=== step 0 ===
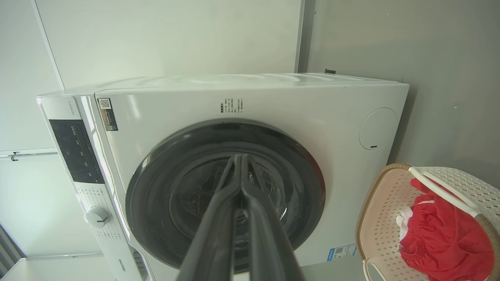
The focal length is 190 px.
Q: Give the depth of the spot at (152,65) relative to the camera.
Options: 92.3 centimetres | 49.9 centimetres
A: 92.3 centimetres
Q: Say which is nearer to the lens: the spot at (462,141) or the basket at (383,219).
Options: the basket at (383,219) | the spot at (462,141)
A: the spot at (462,141)
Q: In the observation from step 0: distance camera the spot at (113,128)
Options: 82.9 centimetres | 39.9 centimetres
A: 39.9 centimetres
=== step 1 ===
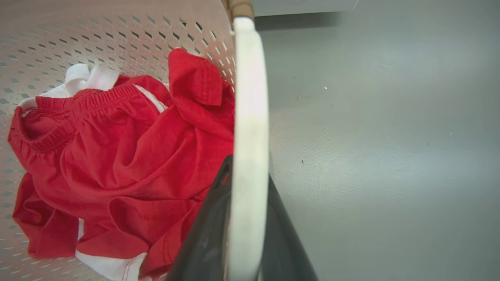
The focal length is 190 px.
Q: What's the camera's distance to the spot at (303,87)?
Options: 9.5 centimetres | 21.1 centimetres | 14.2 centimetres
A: 21.1 centimetres
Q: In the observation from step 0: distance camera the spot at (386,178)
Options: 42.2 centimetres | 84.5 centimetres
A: 42.2 centimetres
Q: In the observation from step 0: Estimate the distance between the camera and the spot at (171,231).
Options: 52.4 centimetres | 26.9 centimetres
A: 52.4 centimetres
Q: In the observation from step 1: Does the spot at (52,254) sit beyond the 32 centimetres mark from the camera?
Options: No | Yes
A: No
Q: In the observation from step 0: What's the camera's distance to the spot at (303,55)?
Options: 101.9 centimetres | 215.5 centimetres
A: 101.9 centimetres
